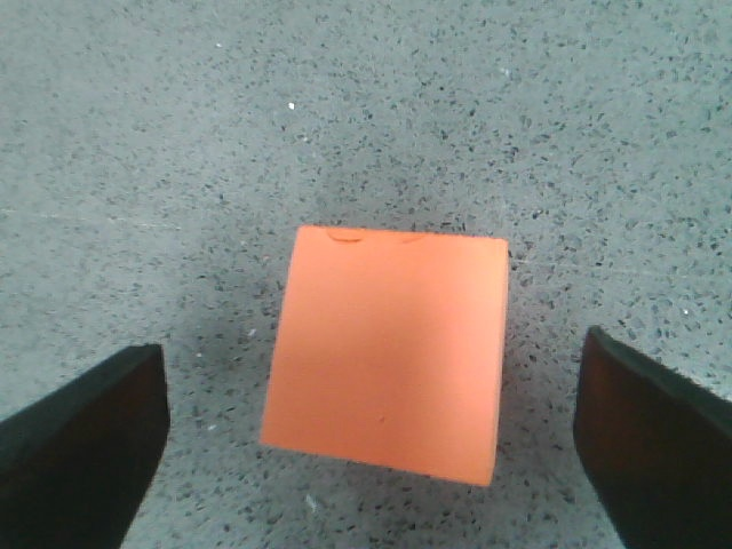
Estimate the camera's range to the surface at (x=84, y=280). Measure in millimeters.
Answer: 247 millimeters.
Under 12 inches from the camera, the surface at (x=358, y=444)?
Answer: Yes.
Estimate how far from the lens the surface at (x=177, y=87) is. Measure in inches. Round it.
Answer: 10 inches.
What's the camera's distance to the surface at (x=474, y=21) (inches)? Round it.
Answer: 9 inches.
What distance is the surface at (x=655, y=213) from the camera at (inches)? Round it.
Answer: 8 inches.
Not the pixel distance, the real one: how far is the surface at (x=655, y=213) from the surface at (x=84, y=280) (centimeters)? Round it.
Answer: 23 centimeters.
